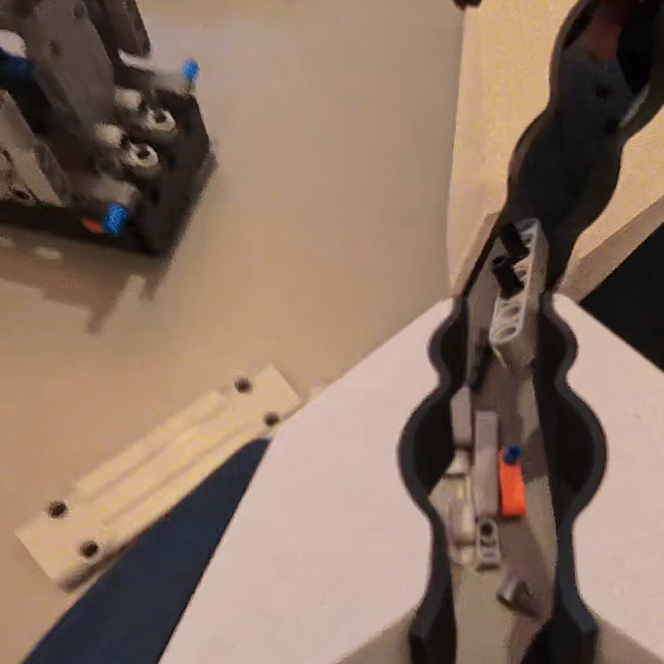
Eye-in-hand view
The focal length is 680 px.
The distance from the camera to pixel (x=146, y=265) exceeds that to pixel (x=519, y=541) by 5.3 centimeters.
Straight-line distance, pixel (x=194, y=164) to pixel (x=235, y=443): 11.1 centimeters.
In this image, pixel (x=235, y=443) is behind pixel (x=102, y=630) by roughly 16.3 centimeters.
The range from the camera to pixel (x=194, y=164) is 28.5 centimeters.
